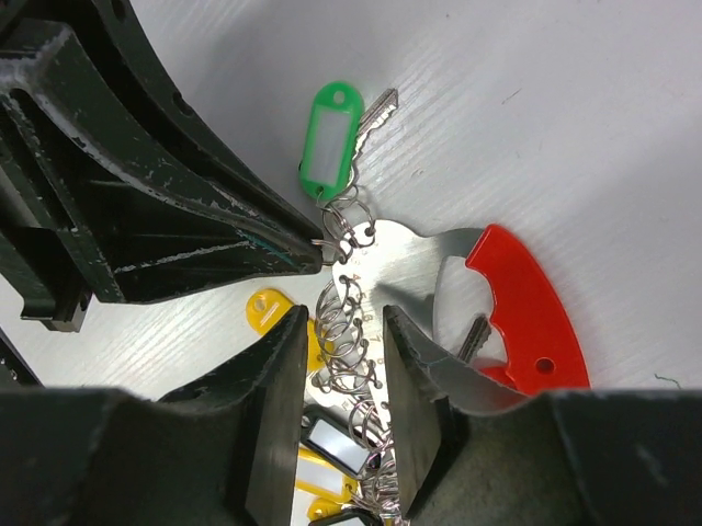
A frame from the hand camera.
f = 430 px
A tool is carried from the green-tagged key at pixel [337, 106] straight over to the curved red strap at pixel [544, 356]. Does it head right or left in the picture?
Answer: Right.
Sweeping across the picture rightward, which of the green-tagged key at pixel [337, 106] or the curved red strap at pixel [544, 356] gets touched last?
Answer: The curved red strap.
